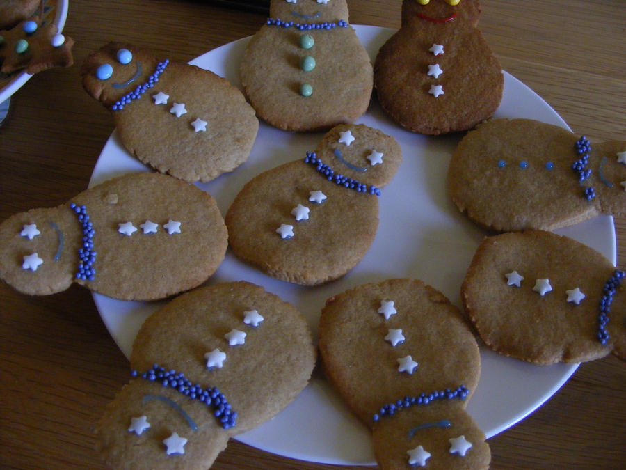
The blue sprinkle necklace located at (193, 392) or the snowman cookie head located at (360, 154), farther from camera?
the snowman cookie head
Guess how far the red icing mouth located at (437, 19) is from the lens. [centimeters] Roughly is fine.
48 cm
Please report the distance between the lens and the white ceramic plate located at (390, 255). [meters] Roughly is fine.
0.44 m
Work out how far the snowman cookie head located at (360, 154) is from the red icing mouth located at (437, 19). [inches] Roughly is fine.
4 in
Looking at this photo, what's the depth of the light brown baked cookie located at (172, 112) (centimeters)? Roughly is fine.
45 cm
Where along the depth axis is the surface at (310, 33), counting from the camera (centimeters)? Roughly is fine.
48 cm
